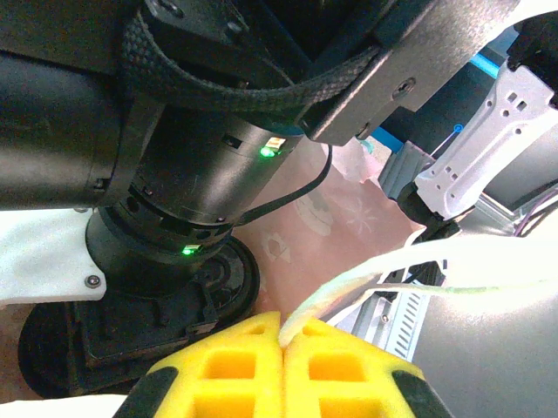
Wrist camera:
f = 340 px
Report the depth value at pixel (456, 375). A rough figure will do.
18 inches
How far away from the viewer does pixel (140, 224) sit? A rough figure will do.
5 inches
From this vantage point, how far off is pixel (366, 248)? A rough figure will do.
9 inches
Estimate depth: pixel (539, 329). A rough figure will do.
22 inches
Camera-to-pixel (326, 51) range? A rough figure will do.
3 inches
